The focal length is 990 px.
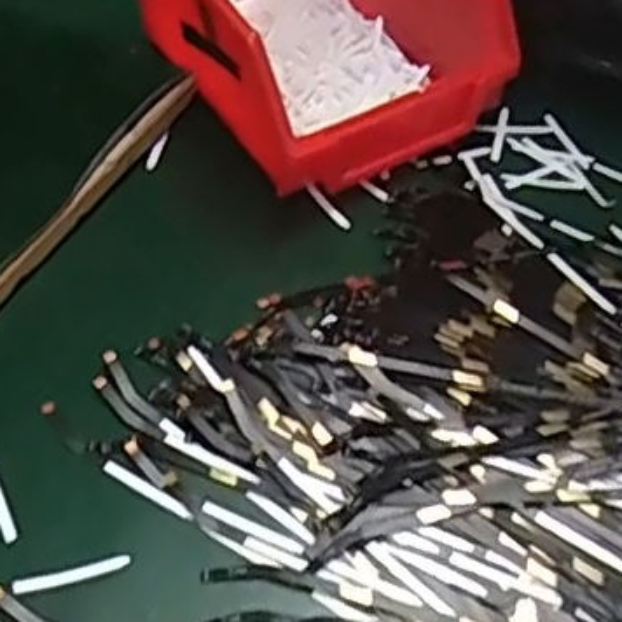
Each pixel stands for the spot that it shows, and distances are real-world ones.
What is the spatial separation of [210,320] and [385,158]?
3.44 inches

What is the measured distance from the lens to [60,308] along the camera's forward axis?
0.34 metres

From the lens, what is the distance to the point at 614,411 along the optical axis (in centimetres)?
31.7

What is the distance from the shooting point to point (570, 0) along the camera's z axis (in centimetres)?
38.1

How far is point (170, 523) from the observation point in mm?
292

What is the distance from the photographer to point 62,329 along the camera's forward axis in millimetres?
330

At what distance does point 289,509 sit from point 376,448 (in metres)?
0.03

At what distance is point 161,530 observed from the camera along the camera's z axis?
0.29m

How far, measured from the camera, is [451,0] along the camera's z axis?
0.38 m

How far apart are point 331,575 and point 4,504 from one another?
0.320ft

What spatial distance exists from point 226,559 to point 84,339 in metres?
0.09

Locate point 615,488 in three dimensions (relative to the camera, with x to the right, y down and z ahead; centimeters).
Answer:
(9.1, 5.2, 30.1)

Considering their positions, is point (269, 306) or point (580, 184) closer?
point (269, 306)

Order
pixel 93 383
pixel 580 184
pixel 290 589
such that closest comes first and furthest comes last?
pixel 290 589
pixel 93 383
pixel 580 184

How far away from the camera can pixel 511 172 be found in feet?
1.26

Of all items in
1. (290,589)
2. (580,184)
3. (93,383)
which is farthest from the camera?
(580,184)

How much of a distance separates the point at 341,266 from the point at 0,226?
0.396 feet

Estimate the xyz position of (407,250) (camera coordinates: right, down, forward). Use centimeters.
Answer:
(3.5, -2.2, 35.8)

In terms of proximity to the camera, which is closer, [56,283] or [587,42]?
[56,283]

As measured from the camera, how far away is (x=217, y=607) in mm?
278

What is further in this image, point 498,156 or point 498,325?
point 498,156

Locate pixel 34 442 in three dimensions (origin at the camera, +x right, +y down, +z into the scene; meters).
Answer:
(-0.085, 0.040, 0.306)
